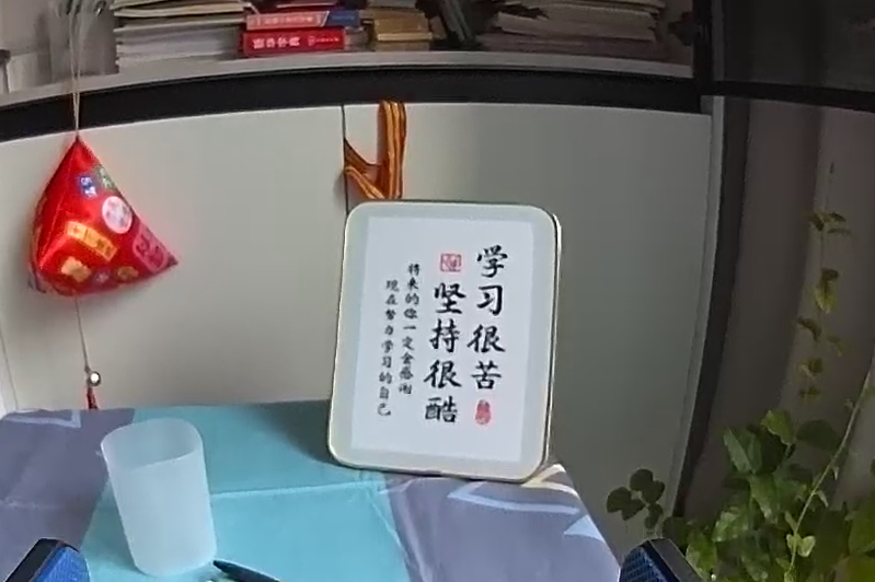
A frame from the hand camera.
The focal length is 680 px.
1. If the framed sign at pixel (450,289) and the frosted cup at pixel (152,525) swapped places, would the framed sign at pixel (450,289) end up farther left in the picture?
Yes
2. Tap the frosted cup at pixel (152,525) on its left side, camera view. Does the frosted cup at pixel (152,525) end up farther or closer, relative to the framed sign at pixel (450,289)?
Closer
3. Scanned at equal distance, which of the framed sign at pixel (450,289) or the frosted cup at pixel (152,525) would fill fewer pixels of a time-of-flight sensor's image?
The frosted cup
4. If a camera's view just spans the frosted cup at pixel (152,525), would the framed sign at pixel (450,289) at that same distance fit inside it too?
No
